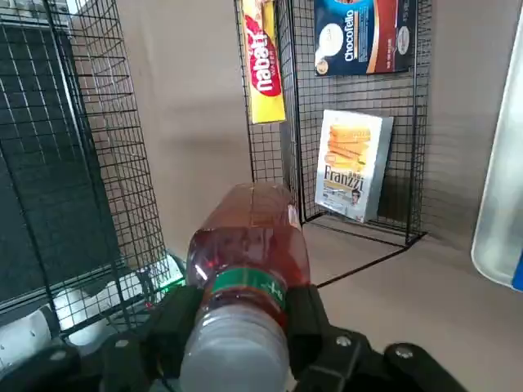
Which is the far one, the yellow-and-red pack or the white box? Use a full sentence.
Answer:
Ranking the yellow-and-red pack and the white box by depth, the farther comes out as the white box.
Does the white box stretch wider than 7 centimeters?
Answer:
yes
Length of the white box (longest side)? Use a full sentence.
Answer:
In the real world, the longest dimension of the white box is about 16.0 centimeters.
